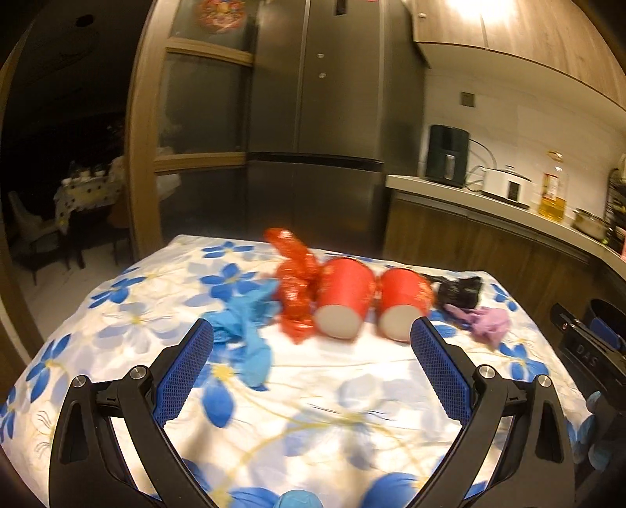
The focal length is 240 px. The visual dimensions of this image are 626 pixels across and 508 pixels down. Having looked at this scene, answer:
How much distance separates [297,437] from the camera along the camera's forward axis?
0.470 feet

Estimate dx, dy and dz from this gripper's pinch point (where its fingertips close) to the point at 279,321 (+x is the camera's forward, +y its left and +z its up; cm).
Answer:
(14.0, 3.7, -4.1)

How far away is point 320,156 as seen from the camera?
0.895 m

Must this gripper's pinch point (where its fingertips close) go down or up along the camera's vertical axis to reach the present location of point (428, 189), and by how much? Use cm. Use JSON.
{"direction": "up", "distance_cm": 28.0}

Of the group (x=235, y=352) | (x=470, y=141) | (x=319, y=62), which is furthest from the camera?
(x=470, y=141)

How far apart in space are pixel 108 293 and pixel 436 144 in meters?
1.304

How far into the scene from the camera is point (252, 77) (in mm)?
993

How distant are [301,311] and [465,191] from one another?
2.794 feet

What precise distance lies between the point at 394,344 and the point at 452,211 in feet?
2.385

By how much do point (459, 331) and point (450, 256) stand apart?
65.7 cm

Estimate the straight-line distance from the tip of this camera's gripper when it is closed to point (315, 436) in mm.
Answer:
103

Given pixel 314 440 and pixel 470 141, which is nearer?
pixel 314 440

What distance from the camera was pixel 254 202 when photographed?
1.205m

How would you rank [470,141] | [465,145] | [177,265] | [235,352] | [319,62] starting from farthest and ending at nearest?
[470,141] → [465,145] → [319,62] → [177,265] → [235,352]

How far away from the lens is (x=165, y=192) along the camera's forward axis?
94.2 cm

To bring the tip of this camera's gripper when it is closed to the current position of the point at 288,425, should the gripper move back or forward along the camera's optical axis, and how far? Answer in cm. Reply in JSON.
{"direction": "forward", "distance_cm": 2.2}

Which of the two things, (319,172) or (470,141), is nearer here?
(319,172)

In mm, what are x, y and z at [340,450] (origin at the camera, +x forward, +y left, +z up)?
(135, -21, -144)

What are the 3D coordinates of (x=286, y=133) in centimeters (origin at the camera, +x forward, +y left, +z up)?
(95.5, 10.9, 53.5)

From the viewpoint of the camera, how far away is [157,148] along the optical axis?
832 millimetres

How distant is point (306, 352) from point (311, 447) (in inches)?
4.18

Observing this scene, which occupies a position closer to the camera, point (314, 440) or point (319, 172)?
point (314, 440)

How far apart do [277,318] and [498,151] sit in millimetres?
1425

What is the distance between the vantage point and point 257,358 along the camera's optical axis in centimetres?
20.4

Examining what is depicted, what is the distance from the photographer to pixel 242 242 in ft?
1.675

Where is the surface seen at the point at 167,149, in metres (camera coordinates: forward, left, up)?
(0.878, 0.655, 0.481)

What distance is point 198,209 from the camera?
1.143m
